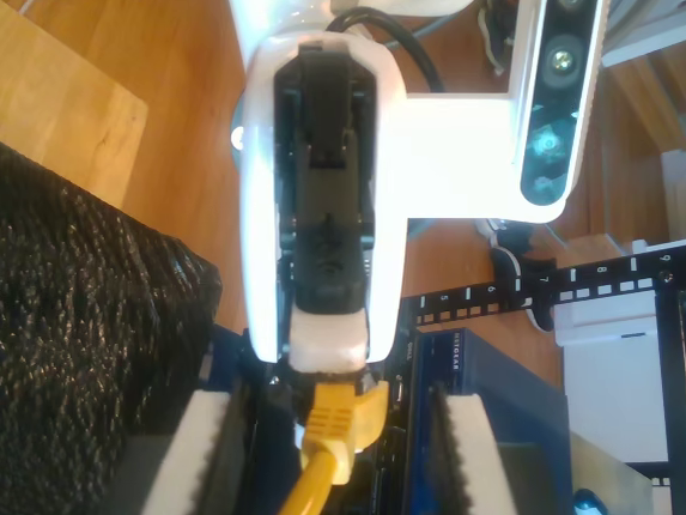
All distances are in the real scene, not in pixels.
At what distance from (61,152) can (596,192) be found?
3208 mm

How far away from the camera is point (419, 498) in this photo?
0.55m

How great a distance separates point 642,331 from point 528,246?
0.68 m

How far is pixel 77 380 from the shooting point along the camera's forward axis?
551 millimetres

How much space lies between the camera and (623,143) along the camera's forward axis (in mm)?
4021

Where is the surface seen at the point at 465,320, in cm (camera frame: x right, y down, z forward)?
(10.3, 5.3, 61.7)

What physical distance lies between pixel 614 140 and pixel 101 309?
377.2cm

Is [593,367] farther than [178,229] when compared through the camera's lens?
Yes

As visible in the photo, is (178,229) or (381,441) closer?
(381,441)

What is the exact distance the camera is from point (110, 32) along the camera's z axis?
1885 millimetres

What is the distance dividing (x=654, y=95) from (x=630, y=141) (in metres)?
0.31

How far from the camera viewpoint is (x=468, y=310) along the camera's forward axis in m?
0.61

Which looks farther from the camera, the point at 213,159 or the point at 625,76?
the point at 625,76

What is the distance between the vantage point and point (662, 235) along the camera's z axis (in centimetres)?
417.0

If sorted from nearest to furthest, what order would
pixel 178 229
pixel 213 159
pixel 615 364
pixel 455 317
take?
pixel 455 317
pixel 178 229
pixel 213 159
pixel 615 364

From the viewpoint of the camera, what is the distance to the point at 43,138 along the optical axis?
672 mm

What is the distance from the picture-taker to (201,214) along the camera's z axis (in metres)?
2.02

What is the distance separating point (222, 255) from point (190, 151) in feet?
0.99

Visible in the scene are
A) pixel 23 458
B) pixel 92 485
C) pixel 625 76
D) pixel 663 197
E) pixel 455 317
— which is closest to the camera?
pixel 23 458

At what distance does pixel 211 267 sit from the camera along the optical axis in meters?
0.68

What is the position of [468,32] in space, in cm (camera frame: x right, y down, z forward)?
(51.6, -92.2, 299.7)

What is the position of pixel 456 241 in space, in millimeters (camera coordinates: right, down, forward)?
(463, -66, 2969)

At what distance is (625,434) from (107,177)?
285.2 centimetres
